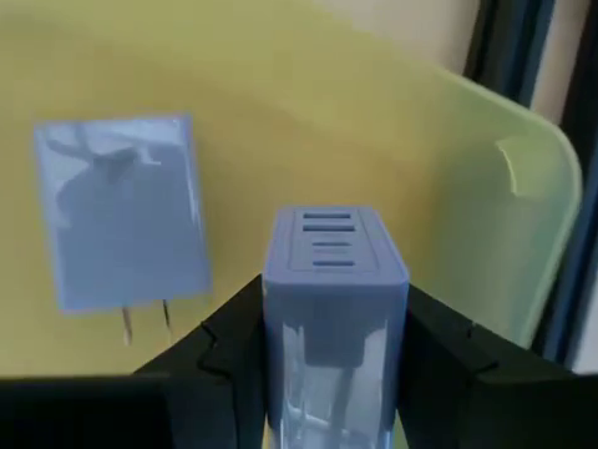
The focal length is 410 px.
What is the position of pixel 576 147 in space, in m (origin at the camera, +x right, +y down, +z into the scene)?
(0.125, -0.034, 0.182)

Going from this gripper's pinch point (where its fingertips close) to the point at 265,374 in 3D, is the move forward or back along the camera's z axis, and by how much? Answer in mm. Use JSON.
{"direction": "back", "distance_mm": 26}

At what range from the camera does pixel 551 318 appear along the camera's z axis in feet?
0.587

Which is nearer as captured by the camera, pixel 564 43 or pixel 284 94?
pixel 284 94

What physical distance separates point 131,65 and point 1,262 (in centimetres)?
8.0

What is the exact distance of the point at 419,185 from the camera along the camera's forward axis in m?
0.171

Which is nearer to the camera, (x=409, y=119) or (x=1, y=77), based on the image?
(x=1, y=77)

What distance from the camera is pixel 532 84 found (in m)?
0.162

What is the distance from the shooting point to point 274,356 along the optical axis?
7.6 cm

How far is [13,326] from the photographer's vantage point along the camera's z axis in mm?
137

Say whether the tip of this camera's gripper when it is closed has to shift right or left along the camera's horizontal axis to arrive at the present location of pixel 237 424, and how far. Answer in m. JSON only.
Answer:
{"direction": "left", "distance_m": 0.019}

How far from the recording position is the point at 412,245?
0.566 ft

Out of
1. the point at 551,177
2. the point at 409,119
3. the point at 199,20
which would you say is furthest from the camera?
the point at 409,119

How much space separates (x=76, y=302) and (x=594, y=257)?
210 millimetres

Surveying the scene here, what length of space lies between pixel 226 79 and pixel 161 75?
0.023m

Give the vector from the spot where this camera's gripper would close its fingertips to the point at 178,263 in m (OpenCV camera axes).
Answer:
(-0.046, -0.007, 0.013)

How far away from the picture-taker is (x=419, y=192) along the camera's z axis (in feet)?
0.562

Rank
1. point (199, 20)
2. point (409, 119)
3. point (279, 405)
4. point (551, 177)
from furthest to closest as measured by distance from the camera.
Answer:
1. point (409, 119)
2. point (199, 20)
3. point (551, 177)
4. point (279, 405)

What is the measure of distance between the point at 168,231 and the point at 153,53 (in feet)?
0.216

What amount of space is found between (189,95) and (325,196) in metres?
0.063

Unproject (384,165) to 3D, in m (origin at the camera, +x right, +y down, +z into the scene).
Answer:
(0.035, -0.024, 0.166)

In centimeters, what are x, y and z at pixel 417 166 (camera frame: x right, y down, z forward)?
(5.0, -2.4, 17.0)

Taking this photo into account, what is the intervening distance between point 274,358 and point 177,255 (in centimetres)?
5.8

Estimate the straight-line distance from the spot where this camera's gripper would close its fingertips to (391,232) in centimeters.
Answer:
6.9

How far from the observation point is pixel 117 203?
11.6 centimetres

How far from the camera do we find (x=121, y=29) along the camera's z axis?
136 mm

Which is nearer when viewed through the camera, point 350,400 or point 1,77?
point 350,400
